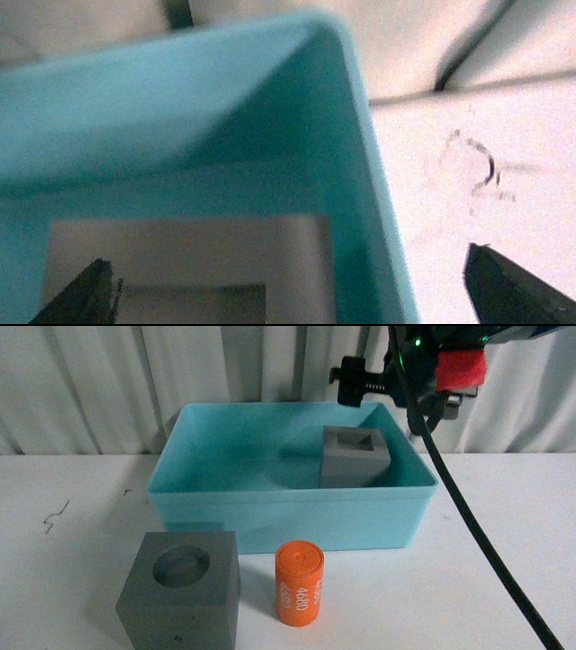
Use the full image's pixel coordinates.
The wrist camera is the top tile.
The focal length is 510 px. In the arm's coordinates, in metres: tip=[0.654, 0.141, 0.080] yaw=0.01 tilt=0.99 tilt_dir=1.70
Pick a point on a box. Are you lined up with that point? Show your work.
Box: at (189, 252)
Where the gripper would land, going straight down: (284, 308)
Offset right in the image ≈ -0.030 m
Offset up in the image ≈ 0.017 m
Image right, in the arm's axes = (cos(yaw), sin(yaw)) = (cos(0.01), sin(0.01)) = (1.000, 0.010)
Image up, in the arm's axes = (-sin(yaw), cos(yaw)) = (-0.010, 1.000)
Move = offset right × image right + offset up × image up = -0.030 × (1.000, 0.010) + 0.017 × (-0.010, 1.000) = (-0.030, 0.017) m
Target = tip + move = (0.654, 0.141) + (-0.030, 0.017) = (0.624, 0.158) m
Distance to move = √((-0.030)² + 0.017²) = 0.034 m
Lined up (within 0.02 m)? 0.034 ≥ 0.02, so no
